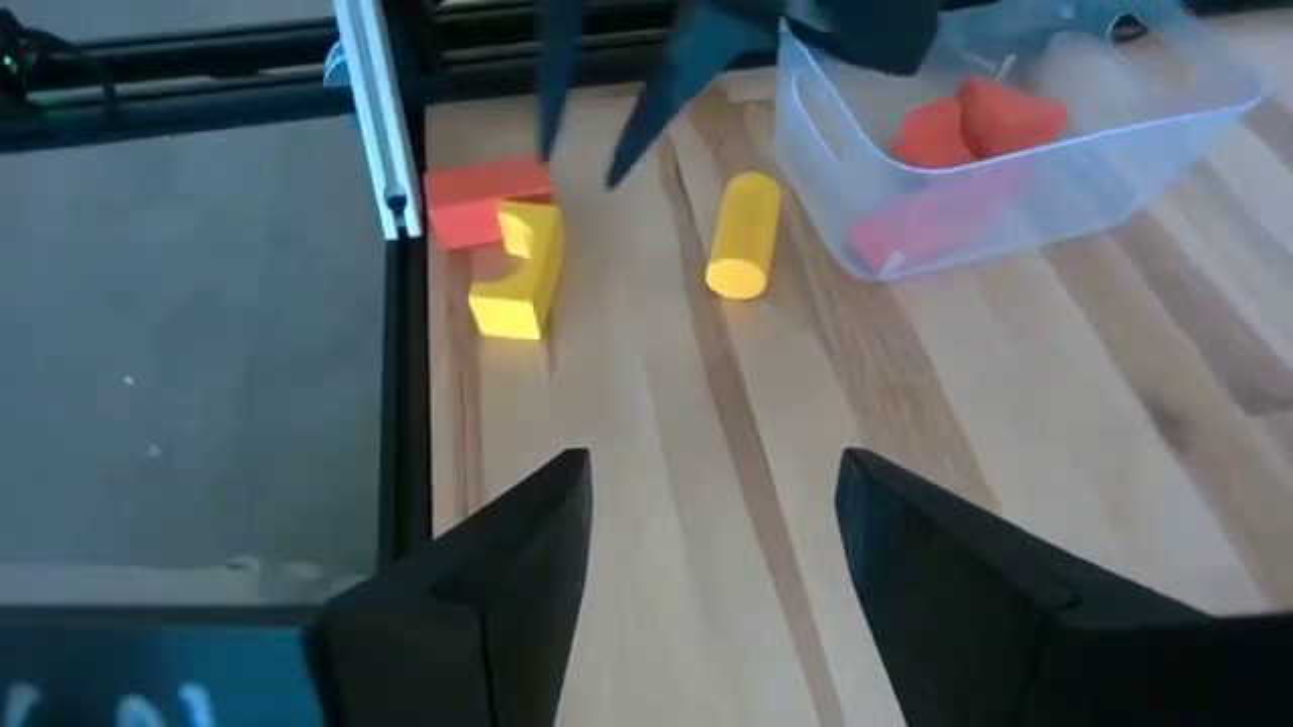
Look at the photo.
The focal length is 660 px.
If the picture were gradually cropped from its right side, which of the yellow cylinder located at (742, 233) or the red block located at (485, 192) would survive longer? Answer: The red block
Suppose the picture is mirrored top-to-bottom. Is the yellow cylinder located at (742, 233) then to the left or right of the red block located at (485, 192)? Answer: Right
